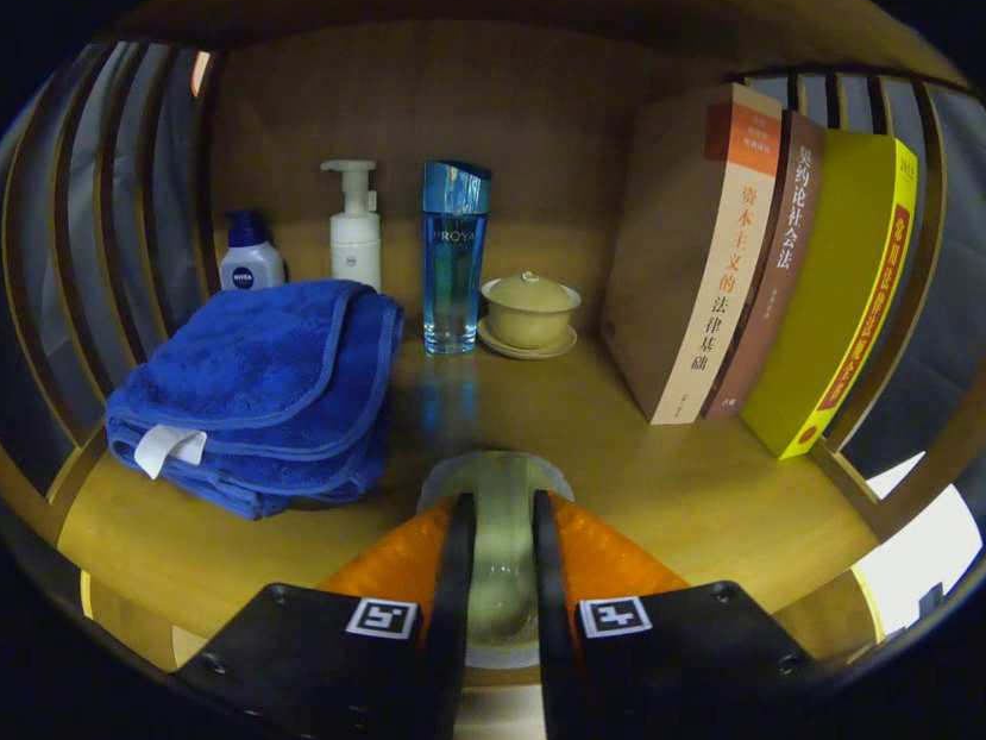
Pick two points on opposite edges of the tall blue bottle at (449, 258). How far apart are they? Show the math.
Real size ≈ 5.0 cm
Edges: (422, 258), (482, 258)
Size in the image = 482 - 422 = 60 px
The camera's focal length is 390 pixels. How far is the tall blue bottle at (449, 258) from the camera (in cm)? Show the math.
Distance = focal length × real size / size in the image = 390 × 5.0 / 60 = 32.5 cm
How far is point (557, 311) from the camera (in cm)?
31.6
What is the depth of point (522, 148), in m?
0.32
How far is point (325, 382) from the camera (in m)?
0.18
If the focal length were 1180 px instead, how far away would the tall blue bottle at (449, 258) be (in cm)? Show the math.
Distance = focal length × real size / size in the image = 1180 × 5.0 / 60 = 98.3 cm
